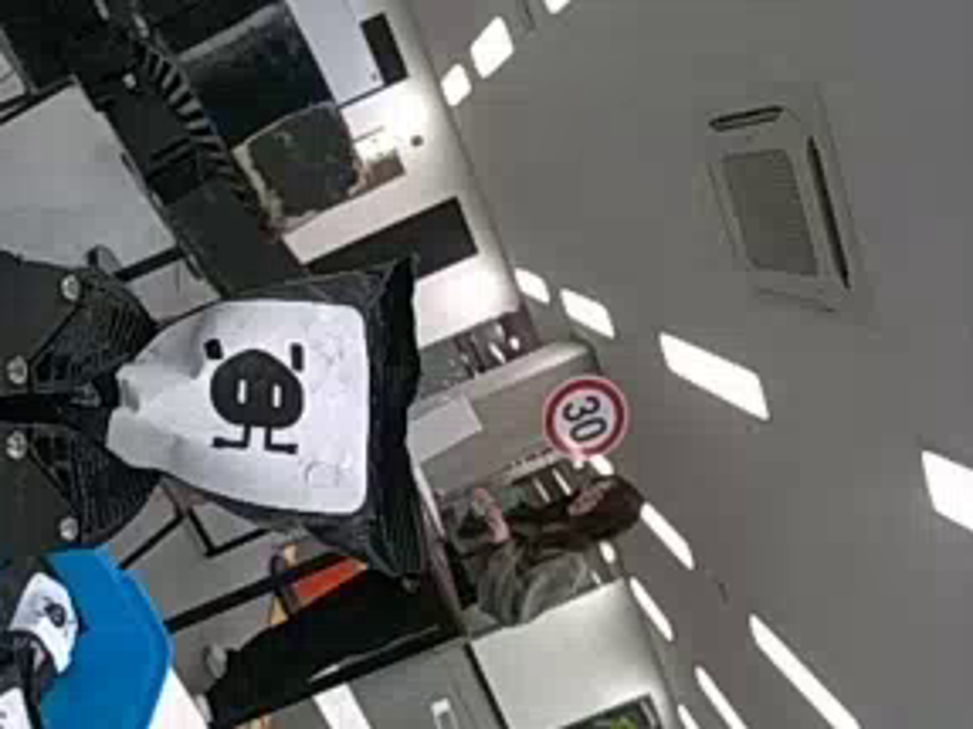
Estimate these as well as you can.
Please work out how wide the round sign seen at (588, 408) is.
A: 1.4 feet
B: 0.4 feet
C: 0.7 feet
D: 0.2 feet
A
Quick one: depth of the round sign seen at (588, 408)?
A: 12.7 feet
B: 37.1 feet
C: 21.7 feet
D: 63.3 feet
A
